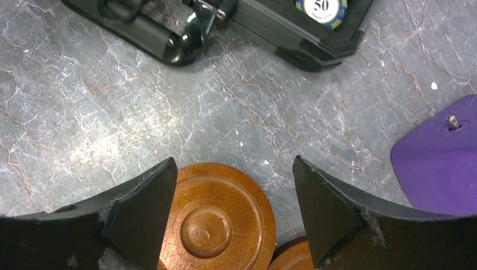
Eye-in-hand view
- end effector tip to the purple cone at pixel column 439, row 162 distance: 15 cm
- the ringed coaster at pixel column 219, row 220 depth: 19 cm
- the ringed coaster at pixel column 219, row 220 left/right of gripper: Left
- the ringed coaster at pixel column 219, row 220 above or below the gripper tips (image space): Below
